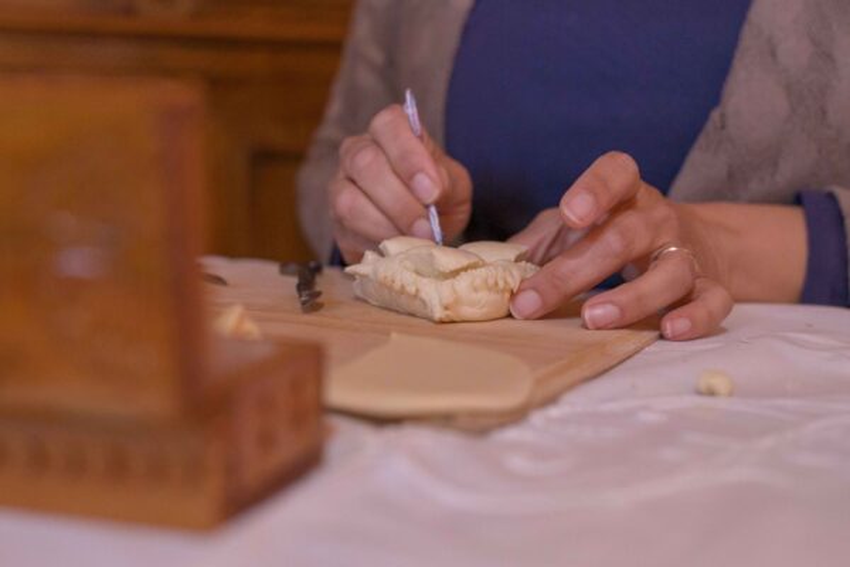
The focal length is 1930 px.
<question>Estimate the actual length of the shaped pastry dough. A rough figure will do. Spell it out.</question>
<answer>Nine centimetres</answer>
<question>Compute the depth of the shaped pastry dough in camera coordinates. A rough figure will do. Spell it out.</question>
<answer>Ninety-five centimetres</answer>
